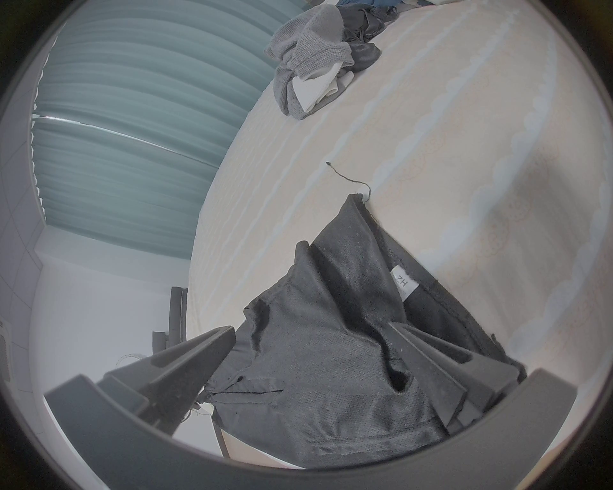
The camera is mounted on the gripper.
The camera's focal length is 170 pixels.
Operator: Depth of the spot at (178, 145) from the viewer? (Unit: millimeters) Tell me briefly.
Robot: About 1070 mm from the camera.
Operator: Could you figure out which of the spot at (421, 293) and the spot at (231, 283) is farther away? Answer in a sentence.
Robot: That would be the spot at (231, 283).
Operator: How much distance separates the camera from the spot at (430, 310)? (Unit: millimeters) Answer in a sentence.
Robot: I'd estimate 83 mm.
